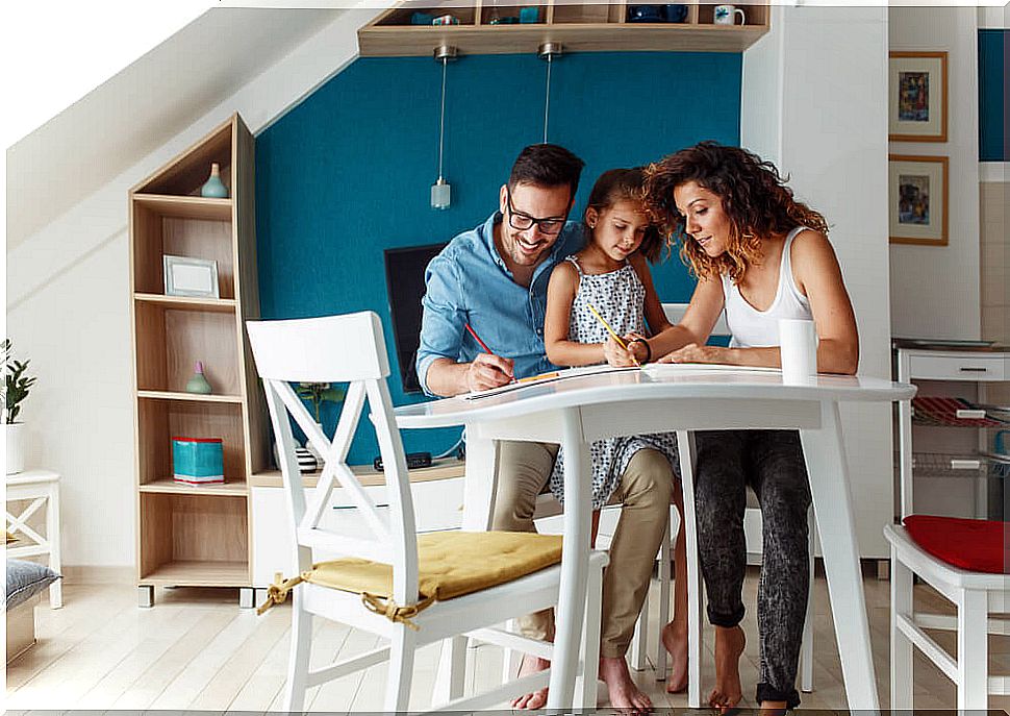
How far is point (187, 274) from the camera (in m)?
3.559
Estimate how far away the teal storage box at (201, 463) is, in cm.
351.0
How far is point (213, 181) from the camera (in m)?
3.594
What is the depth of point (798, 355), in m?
1.755
